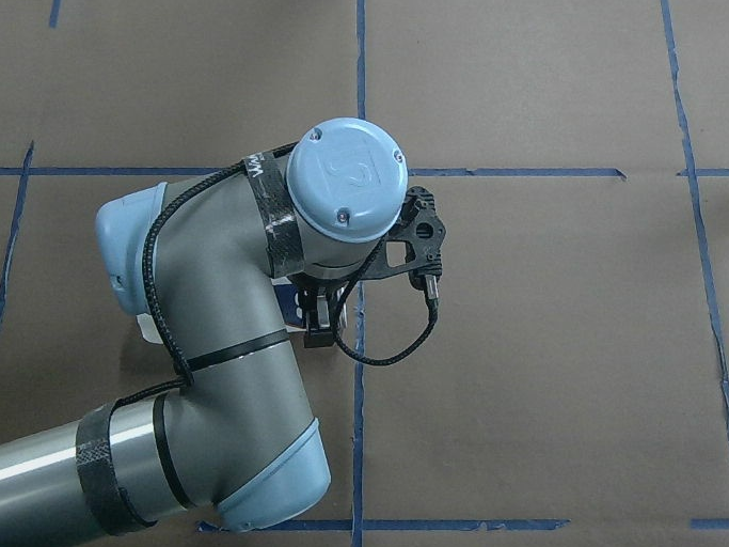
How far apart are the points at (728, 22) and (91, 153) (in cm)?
82.8
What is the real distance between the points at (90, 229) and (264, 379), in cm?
50.3
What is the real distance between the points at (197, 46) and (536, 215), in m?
0.481
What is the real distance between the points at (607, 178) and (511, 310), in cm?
20.7
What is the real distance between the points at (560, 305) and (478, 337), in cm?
10.1
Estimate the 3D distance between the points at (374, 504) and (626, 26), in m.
0.680
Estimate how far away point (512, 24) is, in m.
0.976
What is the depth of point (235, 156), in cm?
90.2
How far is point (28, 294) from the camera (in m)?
0.836
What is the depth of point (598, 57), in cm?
95.8
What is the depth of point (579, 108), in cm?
93.2
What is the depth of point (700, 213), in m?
0.884
